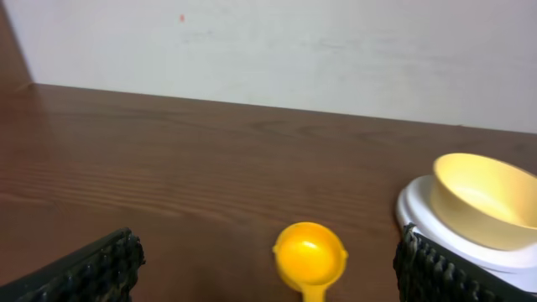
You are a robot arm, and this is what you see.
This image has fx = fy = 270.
### Suppose I rotate this shot 90° counterclockwise to make it portrait. Will the yellow scoop at pixel (308, 250) sit lower or higher in the frame than the white platform at pixel (512, 264)?
lower

### Which is horizontally closer to the right edge of the image, the white platform at pixel (512, 264) or the yellow scoop at pixel (308, 250)?
the white platform

